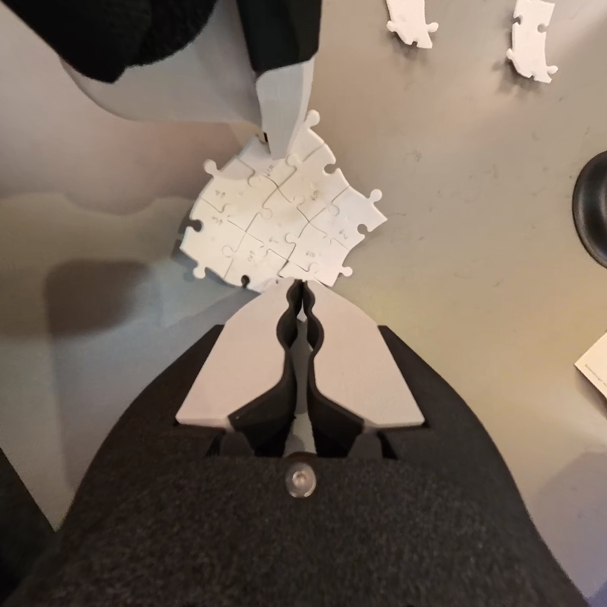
Operator: How far is the spot at (536, 386) from where the picture was taken, in inches? Answer in a sentence.
Robot: The spot at (536, 386) sits about 6.9 in away.
Operator: How far into the scene is the spot at (433, 202), counting from the camera, in inches? Tell me briefly.
Robot: About 6.5 in.
Operator: In this photo, does the spot at (31, 453) lie less than 2.1 in from the point the shot was taken from? Reply YES or NO.
Robot: NO
